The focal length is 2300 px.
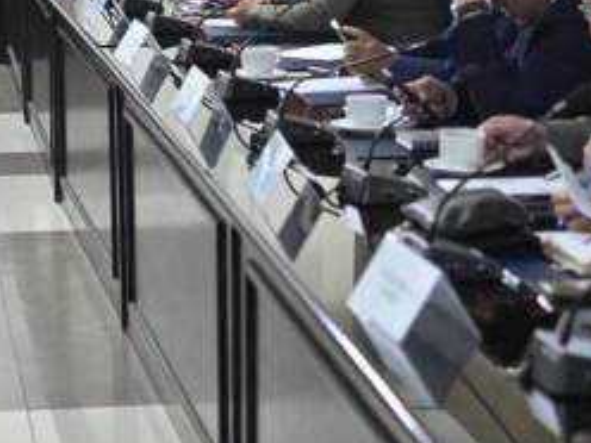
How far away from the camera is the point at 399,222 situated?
11.2ft

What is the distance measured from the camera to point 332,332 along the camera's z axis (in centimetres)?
280

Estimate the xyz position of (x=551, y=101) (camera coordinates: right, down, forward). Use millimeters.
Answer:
(491, -231, 4410)

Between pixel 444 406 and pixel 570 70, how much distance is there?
6.87ft

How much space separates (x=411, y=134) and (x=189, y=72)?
2.67 ft

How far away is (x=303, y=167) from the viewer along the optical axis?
386cm

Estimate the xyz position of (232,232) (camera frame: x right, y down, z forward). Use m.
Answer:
(-0.10, 0.02, 3.75)

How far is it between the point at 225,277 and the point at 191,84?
86 cm

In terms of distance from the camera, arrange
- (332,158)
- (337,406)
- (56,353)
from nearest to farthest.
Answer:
1. (337,406)
2. (332,158)
3. (56,353)

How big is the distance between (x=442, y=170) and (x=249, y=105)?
3.17 feet

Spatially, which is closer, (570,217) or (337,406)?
(337,406)

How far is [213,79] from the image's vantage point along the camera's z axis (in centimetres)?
497

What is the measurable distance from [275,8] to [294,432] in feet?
9.83

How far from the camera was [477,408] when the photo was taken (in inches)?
94.4

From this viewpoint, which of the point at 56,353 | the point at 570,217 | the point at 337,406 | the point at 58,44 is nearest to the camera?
the point at 337,406

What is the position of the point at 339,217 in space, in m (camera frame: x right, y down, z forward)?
(0.07, -0.01, 3.44)

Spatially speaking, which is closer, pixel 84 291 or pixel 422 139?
pixel 422 139

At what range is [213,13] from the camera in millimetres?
6466

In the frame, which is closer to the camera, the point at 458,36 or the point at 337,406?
the point at 337,406

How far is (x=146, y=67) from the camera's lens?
206 inches

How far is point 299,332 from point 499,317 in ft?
1.23

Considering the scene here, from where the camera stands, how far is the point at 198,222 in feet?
13.9

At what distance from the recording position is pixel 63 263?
20.9ft
